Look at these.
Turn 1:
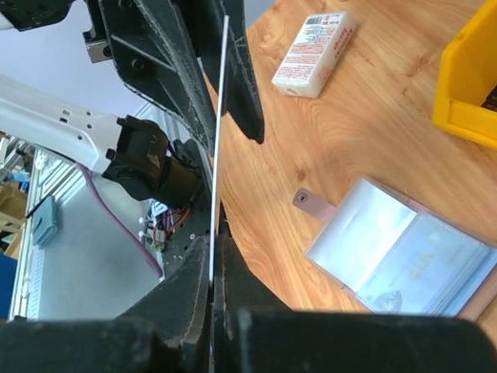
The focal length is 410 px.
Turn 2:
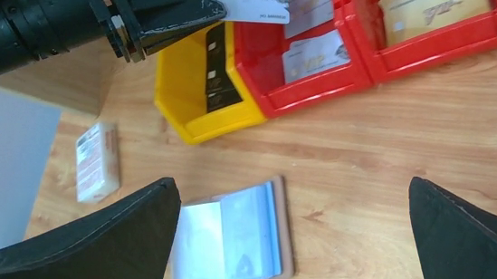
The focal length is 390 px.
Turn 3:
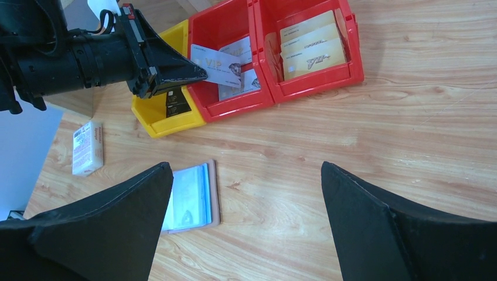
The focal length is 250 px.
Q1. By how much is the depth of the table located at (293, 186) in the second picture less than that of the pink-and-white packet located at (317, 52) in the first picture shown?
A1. 10.8 cm.

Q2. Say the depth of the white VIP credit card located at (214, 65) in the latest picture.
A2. 39.2 cm.

